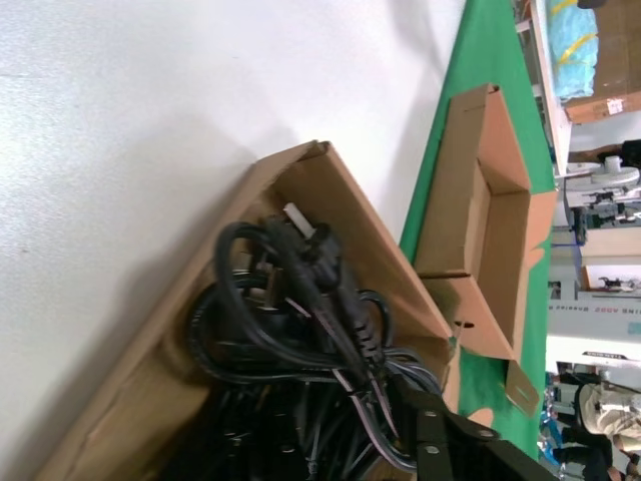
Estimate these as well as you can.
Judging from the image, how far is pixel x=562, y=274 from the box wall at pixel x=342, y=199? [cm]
About 632.0 centimeters.
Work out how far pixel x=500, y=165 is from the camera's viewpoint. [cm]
It's about 51.1 centimeters away.
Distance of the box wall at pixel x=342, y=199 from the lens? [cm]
The depth is 19.1 centimeters.
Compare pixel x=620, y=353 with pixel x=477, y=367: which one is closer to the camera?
Pixel x=477, y=367 is nearer.
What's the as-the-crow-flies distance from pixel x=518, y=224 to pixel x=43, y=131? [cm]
Straight line: 51.7 centimeters.
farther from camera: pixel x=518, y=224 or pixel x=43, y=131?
It would be pixel x=518, y=224.
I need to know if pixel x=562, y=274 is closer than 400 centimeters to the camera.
no
